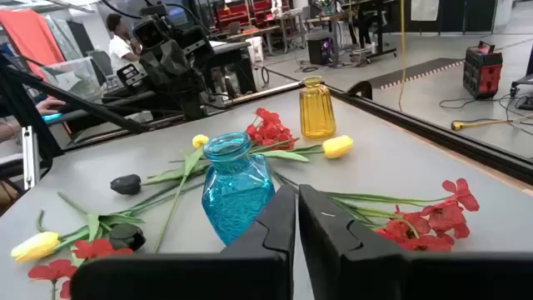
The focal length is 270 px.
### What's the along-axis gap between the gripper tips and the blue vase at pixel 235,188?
4.8 in from the fingertips.

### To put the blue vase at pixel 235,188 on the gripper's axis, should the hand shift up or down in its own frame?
Shift down.

